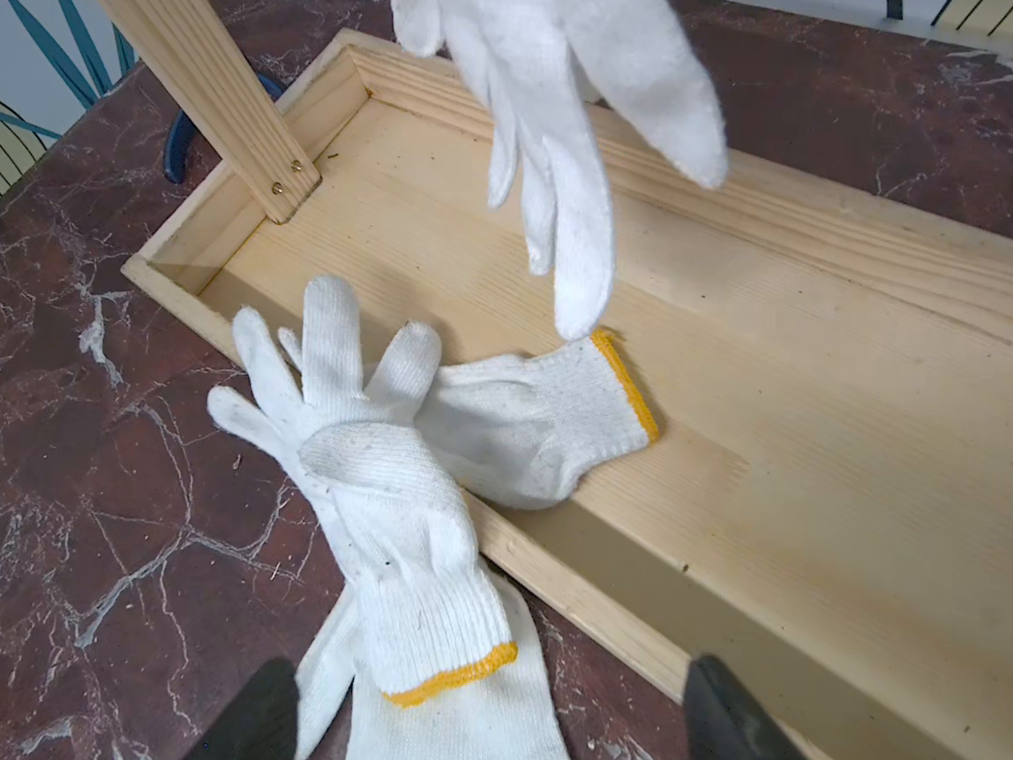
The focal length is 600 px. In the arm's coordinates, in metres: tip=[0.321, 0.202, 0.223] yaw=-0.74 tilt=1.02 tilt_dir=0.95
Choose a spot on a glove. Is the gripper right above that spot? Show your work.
Glove: pixel (338, 433)
Spot straight below the gripper: (577, 716)
Error right in the picture ≈ -0.102 m
Error up in the picture ≈ 0.109 m
Picture right, in the arm's axes = (cos(yaw), sin(yaw)) = (cos(-0.74), sin(-0.74)) = (0.738, -0.674)
Picture up, in the arm's axes = (-sin(yaw), cos(yaw)) = (0.674, 0.738)
Move = error right × picture right + error up × picture up = -0.102 × (0.738, -0.674) + 0.109 × (0.674, 0.738) = (-0.002, 0.149) m
Target = tip + move = (0.321, 0.202) + (-0.002, 0.149) = (0.319, 0.351) m
Length of the move = √((-0.002)² + 0.149²) = 0.149 m
Lined up (within 0.02 m)? 0.149 ≥ 0.02, so no
